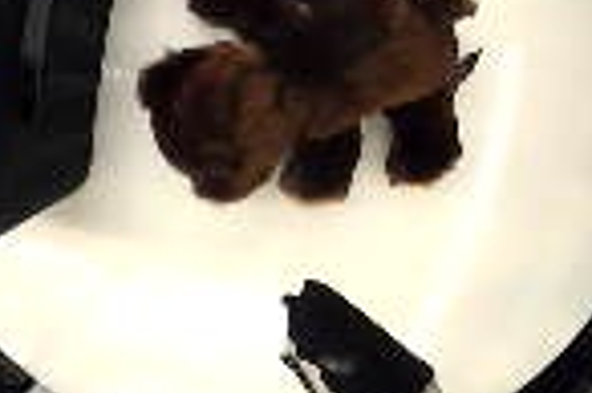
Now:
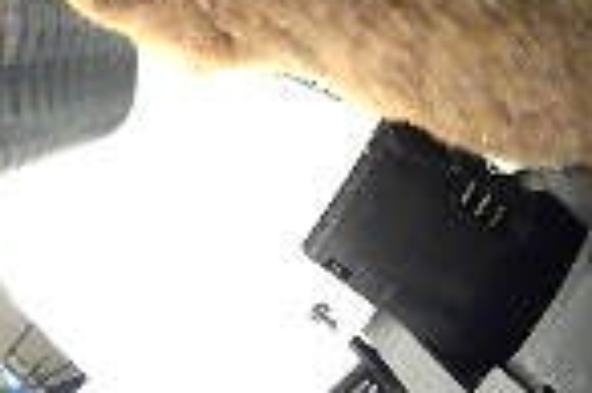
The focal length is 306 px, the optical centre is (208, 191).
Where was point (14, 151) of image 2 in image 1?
[22, 219]
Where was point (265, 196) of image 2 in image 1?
[172, 244]
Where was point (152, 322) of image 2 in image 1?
[94, 329]
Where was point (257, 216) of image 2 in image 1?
[167, 256]
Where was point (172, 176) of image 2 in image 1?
[113, 228]
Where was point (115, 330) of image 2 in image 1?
[63, 337]
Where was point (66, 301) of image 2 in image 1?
[21, 316]
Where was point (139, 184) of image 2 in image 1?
[89, 231]
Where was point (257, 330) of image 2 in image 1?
[169, 330]
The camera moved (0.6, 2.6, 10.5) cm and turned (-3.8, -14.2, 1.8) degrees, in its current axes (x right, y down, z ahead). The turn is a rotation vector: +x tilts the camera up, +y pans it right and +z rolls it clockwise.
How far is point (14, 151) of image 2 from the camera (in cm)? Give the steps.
Match in image 1: (22, 219)
Lens distortion: too large to triangulate
Depth ≈ 11.9 cm
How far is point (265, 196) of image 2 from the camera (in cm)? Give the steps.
Match in image 1: (172, 244)
Lens distortion: small
Without the rotation = (172, 244) rotated by (3.8, 14.2, -1.8) degrees = (250, 223)
Shift in y = 223 - 196 = 27 px
Pixels from centre = 223 - 191 = 32 px
Depth = (focal length * move down - pixels from centre * move ahead) / shift = (306 * 2.6 - 32 * 10.5) / 27 = (795.6 - 336) / 27 = 459.6 / 27 = 17.0 cm
